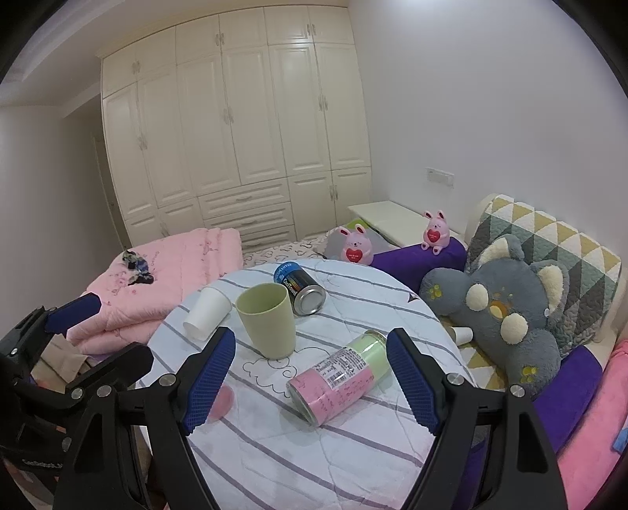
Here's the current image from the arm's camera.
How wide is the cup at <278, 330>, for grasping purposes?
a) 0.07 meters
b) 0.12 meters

a

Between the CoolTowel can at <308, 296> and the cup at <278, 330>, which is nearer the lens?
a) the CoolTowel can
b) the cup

b

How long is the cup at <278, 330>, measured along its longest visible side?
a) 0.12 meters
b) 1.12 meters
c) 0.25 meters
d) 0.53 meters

a

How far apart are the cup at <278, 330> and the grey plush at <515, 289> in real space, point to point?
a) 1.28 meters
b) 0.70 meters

b

